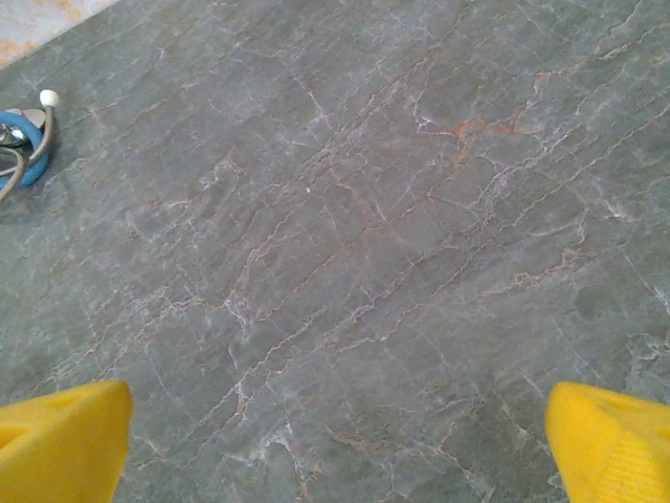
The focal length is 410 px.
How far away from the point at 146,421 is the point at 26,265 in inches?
5.79

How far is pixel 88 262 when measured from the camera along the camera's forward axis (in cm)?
25.6

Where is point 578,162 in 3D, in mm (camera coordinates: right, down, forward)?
(113, -40, 192)

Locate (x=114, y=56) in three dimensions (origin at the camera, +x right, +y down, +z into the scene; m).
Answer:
(-0.177, -0.151, 0.319)

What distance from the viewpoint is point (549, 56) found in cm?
21.5

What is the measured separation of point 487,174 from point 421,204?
3.6 centimetres

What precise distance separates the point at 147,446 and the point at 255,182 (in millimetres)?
151

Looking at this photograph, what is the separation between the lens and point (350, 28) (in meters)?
0.26

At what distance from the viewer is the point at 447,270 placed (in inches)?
7.58

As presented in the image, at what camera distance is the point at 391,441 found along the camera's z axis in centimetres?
17.5

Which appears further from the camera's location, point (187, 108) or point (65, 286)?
point (187, 108)

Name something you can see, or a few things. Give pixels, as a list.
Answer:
- coiled blue cable (21, 147)

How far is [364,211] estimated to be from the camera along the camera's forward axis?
215 millimetres

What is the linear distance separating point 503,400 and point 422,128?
0.461 ft

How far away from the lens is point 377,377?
0.18 metres

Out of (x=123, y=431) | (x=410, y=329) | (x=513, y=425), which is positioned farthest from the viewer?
(x=410, y=329)

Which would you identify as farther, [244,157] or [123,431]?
[244,157]

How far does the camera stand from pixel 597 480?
7.7cm
